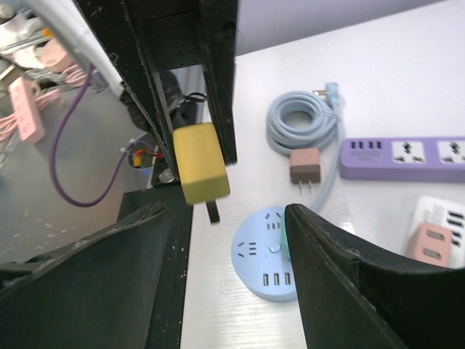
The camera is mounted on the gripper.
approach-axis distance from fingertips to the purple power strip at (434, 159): 14 centimeters
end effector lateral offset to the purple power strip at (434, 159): right: 24 centimeters
